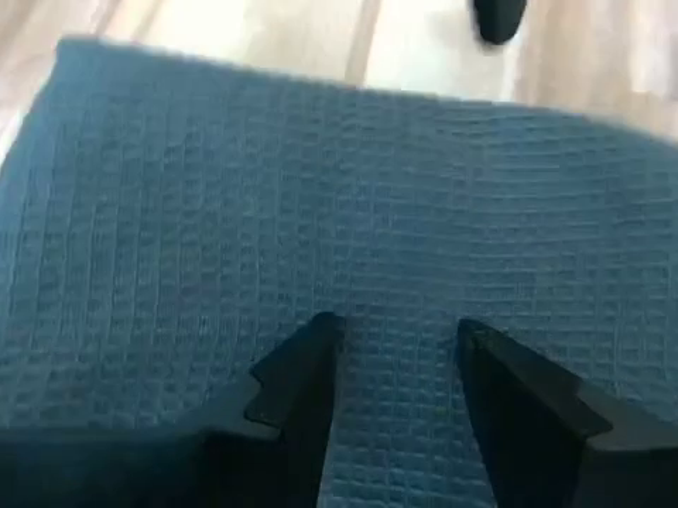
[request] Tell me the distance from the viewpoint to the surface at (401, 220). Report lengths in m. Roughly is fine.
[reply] About 0.11 metres.
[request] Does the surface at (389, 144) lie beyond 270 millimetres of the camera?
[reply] No.
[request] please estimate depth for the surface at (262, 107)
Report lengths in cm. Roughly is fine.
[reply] About 12 centimetres.
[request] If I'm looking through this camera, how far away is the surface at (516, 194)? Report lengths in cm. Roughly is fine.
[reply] About 11 centimetres.
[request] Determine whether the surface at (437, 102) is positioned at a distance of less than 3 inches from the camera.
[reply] No.
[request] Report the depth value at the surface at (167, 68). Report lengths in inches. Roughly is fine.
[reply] About 5 inches.
